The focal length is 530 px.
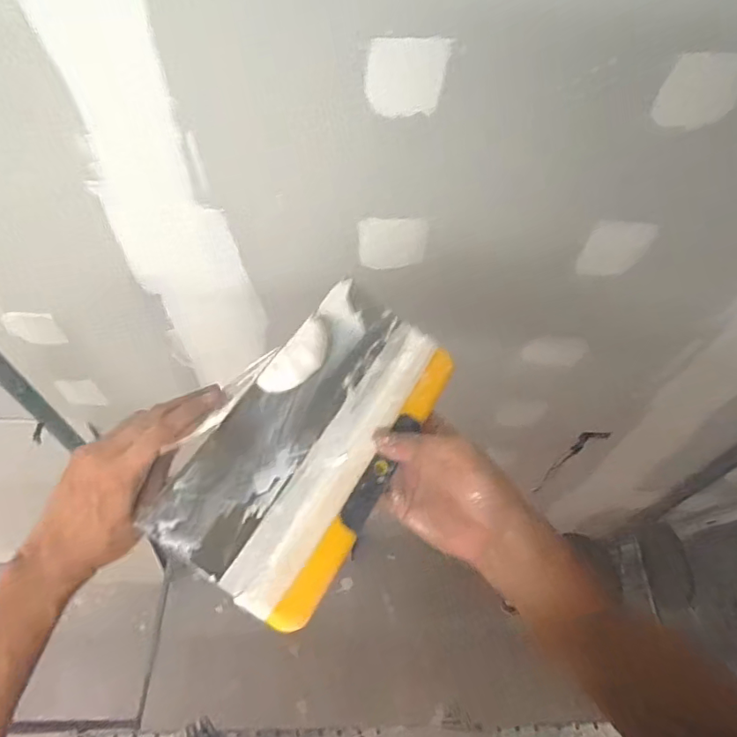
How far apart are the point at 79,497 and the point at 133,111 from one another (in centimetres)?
59.3

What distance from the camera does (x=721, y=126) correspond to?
98.5 cm

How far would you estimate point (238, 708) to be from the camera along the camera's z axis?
1.777m

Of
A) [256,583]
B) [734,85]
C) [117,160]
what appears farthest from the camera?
[117,160]

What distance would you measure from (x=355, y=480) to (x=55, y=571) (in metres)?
0.241

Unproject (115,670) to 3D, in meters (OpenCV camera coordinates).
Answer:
(-0.796, 0.951, 1.674)

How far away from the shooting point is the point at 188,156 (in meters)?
0.812

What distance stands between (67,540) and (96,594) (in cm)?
159.9

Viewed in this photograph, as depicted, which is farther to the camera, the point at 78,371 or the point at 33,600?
the point at 78,371

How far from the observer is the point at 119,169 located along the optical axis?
83.0 cm

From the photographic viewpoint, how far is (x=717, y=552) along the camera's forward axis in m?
1.595

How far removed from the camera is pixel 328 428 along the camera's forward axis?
39.3 cm

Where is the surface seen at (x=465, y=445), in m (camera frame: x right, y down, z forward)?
(0.071, 0.057, 0.392)

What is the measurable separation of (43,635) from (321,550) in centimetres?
22.0

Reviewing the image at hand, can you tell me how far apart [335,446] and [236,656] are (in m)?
1.790

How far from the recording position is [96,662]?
1665 millimetres

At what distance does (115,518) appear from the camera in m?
0.406

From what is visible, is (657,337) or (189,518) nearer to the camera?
(189,518)

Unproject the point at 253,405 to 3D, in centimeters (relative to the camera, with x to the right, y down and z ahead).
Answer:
(-8.2, 2.7, 37.8)

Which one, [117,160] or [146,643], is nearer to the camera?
[117,160]

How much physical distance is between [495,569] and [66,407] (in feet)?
4.415

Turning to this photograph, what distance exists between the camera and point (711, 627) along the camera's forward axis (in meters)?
1.655

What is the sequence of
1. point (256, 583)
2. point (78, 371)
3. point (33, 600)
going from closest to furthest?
point (256, 583) < point (33, 600) < point (78, 371)
